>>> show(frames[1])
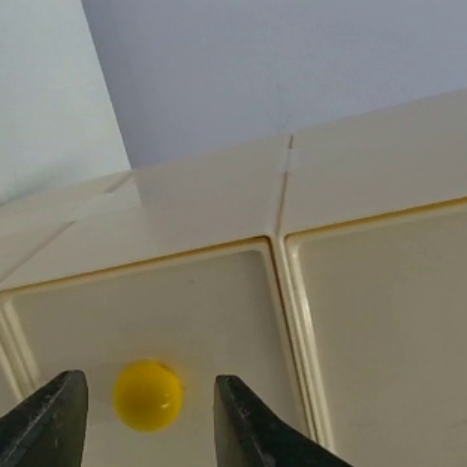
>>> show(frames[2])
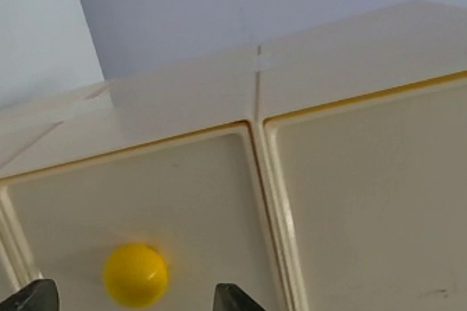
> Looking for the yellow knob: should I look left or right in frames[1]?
Left
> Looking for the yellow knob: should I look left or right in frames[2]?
Left
